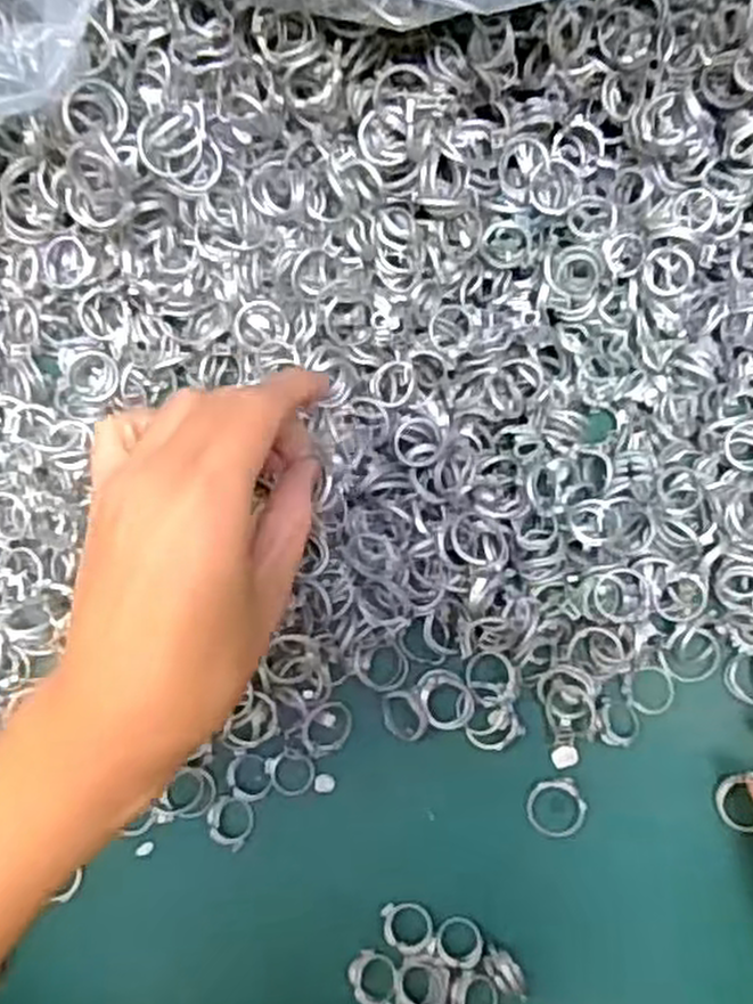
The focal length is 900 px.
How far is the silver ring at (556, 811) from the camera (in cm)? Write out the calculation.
Opposite edges: (524, 807), (588, 807)
Actual span ≈ 2.5 cm
Span in pixels = 588 - 524 = 64 px
Distance = focal length · actual span / span in pixels = 900 · 2.5 / 64 = 35.2 cm
